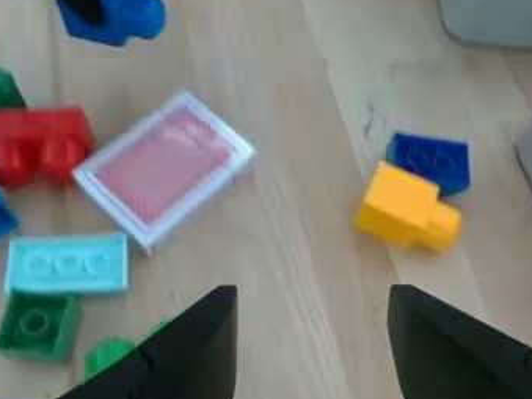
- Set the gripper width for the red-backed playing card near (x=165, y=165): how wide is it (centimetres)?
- Looks like 9.1 cm.
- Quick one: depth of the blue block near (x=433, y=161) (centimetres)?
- It's about 31.3 cm away.
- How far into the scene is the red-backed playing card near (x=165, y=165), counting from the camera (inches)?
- Depth: 12.0 in.
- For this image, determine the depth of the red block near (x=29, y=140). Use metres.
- Maybe 0.295 m.
